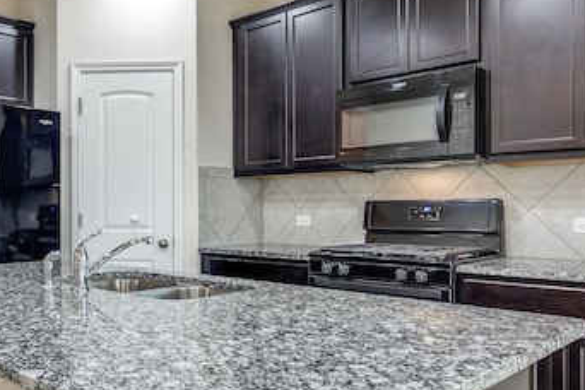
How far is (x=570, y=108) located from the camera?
2.76 meters

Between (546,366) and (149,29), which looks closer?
(546,366)

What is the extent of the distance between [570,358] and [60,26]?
3242mm

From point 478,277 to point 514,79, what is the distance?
925mm

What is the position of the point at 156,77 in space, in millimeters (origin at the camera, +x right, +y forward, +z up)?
(-861, 3703, 739)

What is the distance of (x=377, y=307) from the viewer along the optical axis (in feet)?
5.31

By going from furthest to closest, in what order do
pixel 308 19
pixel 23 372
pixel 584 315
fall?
1. pixel 308 19
2. pixel 584 315
3. pixel 23 372

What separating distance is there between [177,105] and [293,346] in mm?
2807

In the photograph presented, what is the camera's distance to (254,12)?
4075 millimetres

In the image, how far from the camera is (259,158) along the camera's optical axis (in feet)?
12.8

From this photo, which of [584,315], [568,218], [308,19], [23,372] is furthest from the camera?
[308,19]

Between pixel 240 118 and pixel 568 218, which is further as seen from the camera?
pixel 240 118

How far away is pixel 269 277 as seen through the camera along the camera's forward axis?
11.3 feet

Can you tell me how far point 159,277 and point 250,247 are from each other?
63.7 inches

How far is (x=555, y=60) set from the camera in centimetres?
280

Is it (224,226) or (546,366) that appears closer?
(546,366)

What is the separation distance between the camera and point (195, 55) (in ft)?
12.2

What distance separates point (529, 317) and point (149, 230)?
8.48 feet

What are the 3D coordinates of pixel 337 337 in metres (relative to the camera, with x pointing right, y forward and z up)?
(0.09, 1.22, -0.29)

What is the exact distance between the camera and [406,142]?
3.19 meters

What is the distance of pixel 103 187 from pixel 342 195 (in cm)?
150

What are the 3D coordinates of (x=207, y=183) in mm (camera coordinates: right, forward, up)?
(-554, 3837, 72)

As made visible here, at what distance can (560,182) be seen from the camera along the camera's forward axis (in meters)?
3.05
